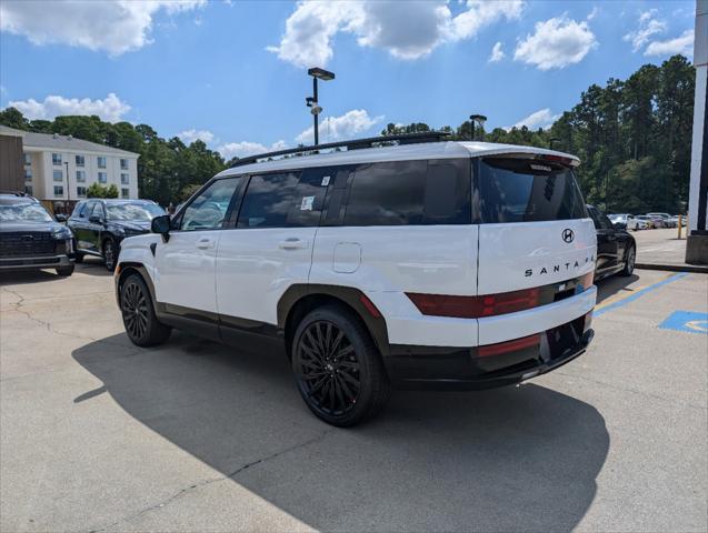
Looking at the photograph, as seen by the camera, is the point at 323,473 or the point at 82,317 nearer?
the point at 323,473

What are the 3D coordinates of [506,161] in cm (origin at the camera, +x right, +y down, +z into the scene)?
(98, -68, 319)

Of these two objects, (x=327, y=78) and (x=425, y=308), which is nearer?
(x=425, y=308)

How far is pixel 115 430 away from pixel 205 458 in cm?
87

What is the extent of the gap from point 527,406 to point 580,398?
0.52m

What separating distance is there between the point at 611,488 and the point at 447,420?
1.18 m

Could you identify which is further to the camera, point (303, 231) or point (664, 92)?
point (664, 92)

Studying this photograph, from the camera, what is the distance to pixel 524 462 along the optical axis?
9.94 feet

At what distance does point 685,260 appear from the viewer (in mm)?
12516

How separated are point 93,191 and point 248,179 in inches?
3346

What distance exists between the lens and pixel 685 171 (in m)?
74.2

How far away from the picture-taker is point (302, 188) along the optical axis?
3.86 meters

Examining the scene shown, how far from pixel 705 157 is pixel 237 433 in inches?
607

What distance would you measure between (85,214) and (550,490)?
14.0 m

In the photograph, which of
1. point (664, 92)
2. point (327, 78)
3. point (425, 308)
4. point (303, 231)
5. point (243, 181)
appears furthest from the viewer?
point (664, 92)

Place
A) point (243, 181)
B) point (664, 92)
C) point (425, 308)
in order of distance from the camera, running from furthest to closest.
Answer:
point (664, 92) → point (243, 181) → point (425, 308)

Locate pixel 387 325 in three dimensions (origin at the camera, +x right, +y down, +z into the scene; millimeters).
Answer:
(211, 376, 3125)

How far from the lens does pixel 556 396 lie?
4066mm

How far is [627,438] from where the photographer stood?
3.35m

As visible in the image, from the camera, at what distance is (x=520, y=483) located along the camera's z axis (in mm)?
2793

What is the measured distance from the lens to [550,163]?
3518 mm

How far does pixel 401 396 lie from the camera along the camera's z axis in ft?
13.5

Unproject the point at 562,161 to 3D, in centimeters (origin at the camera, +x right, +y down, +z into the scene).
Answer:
(153, -77, 362)
